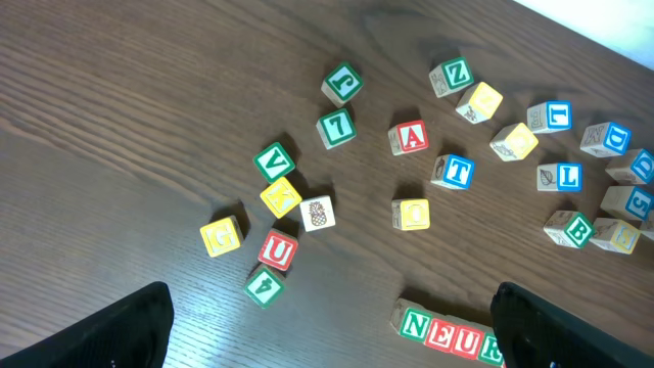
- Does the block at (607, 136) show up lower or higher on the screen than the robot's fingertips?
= higher
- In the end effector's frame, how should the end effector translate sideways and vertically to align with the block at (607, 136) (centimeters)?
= right: 31.1 and down: 4.1
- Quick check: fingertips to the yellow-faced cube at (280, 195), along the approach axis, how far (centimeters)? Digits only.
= 21.2
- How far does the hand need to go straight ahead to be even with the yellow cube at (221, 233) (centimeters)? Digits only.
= 18.9
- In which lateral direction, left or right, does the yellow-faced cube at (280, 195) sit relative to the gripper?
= left
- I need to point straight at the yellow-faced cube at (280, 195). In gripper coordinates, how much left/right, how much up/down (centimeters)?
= left: 4.7 and down: 7.8
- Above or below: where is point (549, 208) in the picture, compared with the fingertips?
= above
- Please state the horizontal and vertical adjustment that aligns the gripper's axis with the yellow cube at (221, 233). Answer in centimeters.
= left: 10.2 and down: 10.7
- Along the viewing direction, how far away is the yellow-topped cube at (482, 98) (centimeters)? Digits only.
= 35.0
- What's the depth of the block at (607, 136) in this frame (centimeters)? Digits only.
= 36.8
